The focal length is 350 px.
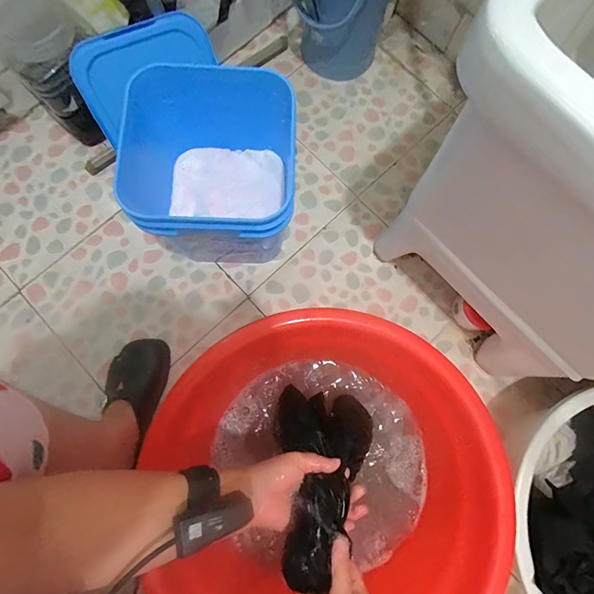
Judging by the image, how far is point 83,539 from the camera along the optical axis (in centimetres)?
28.3

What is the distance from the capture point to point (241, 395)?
603 millimetres

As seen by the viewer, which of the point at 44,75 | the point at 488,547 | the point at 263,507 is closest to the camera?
the point at 263,507

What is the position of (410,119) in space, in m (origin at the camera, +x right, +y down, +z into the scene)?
(0.252, -0.395, 0.775)

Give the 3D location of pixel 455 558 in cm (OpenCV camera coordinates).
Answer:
(21.8, 36.0, 47.9)

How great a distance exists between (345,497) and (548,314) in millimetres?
405

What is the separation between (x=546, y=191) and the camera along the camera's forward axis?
38.1cm

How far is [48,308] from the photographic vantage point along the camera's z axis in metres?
0.668

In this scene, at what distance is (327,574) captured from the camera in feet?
1.152

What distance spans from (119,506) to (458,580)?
1.455 feet

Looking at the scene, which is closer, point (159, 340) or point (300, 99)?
point (159, 340)

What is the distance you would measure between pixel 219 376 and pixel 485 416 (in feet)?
1.239

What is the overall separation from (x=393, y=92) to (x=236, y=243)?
0.546 metres

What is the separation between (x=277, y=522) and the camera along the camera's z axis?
39.5cm

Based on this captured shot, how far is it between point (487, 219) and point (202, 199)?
19.49 inches

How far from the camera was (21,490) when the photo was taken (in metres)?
0.274

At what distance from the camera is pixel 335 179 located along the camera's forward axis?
743 millimetres

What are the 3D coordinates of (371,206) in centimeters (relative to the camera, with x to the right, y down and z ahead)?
(15.5, -18.8, 72.7)

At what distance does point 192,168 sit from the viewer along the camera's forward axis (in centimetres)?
66.1

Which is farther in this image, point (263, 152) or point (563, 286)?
point (263, 152)

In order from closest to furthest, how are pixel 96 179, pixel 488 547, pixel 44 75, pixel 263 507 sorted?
1. pixel 263 507
2. pixel 488 547
3. pixel 44 75
4. pixel 96 179

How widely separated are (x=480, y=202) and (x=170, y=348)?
1.831ft

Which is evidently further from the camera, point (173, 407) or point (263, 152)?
point (263, 152)
